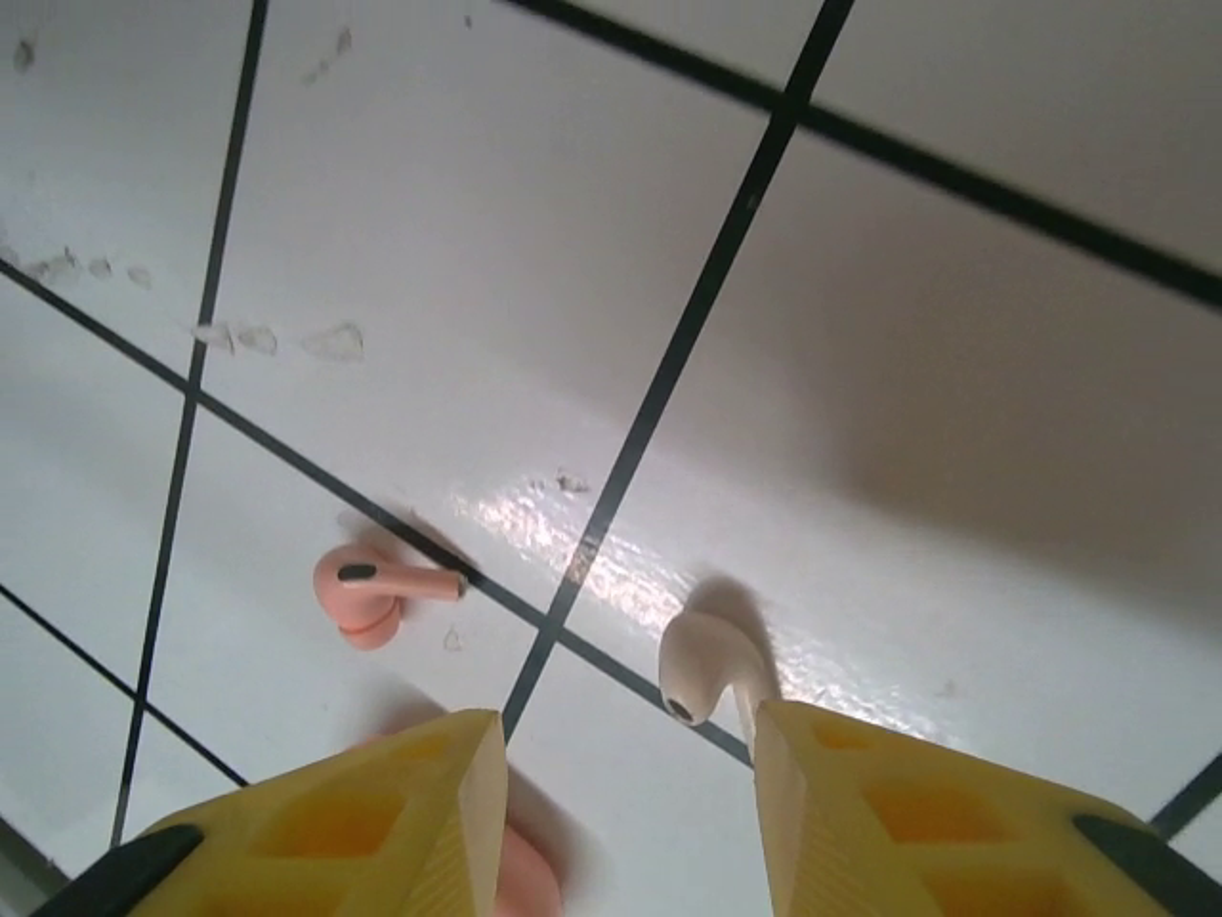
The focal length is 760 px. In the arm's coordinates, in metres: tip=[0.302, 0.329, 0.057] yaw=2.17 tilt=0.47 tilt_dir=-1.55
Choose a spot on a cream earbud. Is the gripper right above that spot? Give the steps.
Cream earbud: at (707, 658)
Going straight down, the gripper lands at: (716, 619)
Error right in the image ≈ 0.000 m
Error up in the image ≈ -0.006 m
Image right, in the arm's axes = (cos(yaw), sin(yaw)) = (cos(2.17), sin(2.17)) = (-0.564, 0.826)
Image up, in the arm's axes = (-sin(yaw), cos(yaw)) = (-0.826, -0.564)
Move = error right × image right + error up × image up = 0.000 × (-0.564, 0.826) + (-0.006) × (-0.826, -0.564) = (0.005, 0.003) m
Target = tip + move = (0.302, 0.329) + (0.005, 0.003) = (0.307, 0.332) m
Distance to move = √(0.005² + 0.003²) = 0.006 m
Lined up (within 0.02 m)? 0.006 < 0.02, so yes
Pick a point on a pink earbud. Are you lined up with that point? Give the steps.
Pink earbud: at (363, 587)
Going straight down, the gripper lands at: (716, 619)
Error right in the image ≈ -0.069 m
Error up in the image ≈ 0.000 m
Image right, in the arm's axes = (cos(yaw), sin(yaw)) = (cos(2.17), sin(2.17)) = (-0.564, 0.826)
Image up, in the arm's axes = (-sin(yaw), cos(yaw)) = (-0.826, -0.564)
Move = error right × image right + error up × image up = -0.069 × (-0.564, 0.826) + 0.000 × (-0.826, -0.564) = (0.039, -0.057) m
Target = tip + move = (0.302, 0.329) + (0.039, -0.057) = (0.341, 0.272) m
Distance to move = √(0.039² + (-0.057)²) = 0.069 m
Lined up (within 0.02 m)? 0.069 ≥ 0.02, so no
